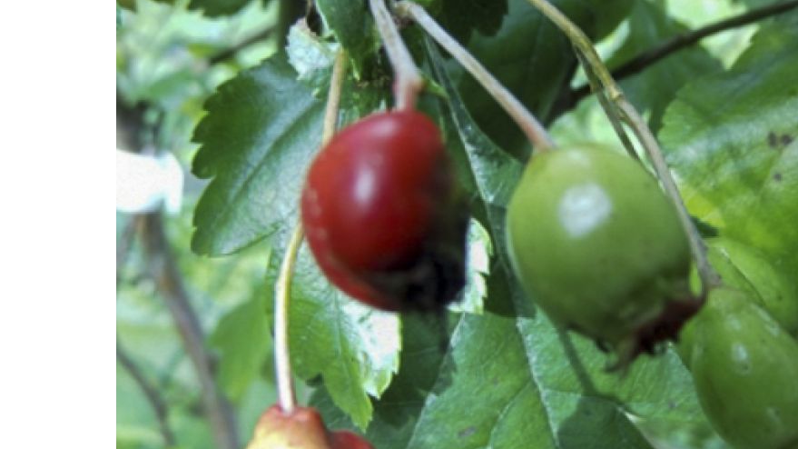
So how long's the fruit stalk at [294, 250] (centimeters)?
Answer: 2.3 centimetres
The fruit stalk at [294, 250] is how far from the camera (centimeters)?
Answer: 11.1 centimetres
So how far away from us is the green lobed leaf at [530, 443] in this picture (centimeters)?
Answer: 14.8 centimetres
